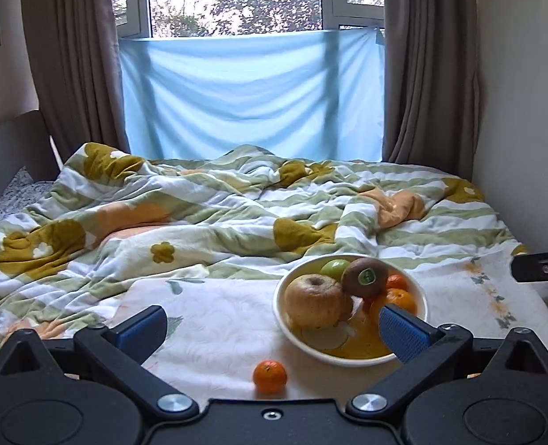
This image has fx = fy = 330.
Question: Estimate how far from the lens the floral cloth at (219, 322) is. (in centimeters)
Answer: 40.9 centimeters

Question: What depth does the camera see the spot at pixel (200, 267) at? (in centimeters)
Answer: 80.0 centimeters

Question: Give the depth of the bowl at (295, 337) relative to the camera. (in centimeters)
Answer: 34.2 centimeters

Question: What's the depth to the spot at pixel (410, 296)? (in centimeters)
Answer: 36.4 centimeters

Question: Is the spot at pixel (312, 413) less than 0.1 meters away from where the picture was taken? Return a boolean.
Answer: true

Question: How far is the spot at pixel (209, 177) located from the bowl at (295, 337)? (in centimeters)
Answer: 81.1 centimeters

